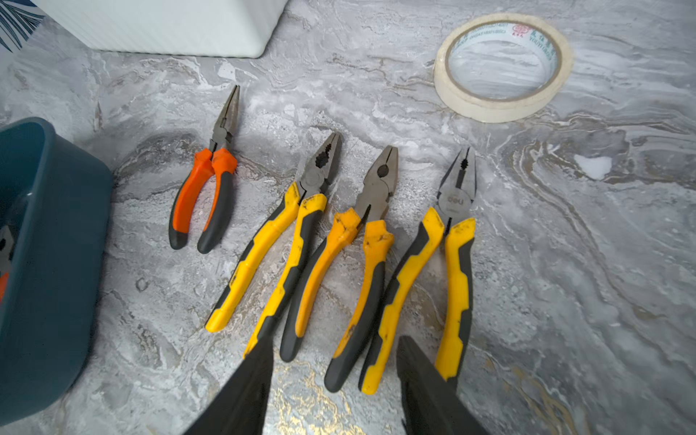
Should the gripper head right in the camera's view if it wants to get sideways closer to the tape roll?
yes
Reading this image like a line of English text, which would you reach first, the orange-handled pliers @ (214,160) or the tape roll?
the orange-handled pliers
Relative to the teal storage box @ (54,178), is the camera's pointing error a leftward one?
no
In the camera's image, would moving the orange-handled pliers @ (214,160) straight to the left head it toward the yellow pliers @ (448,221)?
no
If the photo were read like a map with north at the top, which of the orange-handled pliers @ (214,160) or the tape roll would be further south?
the orange-handled pliers
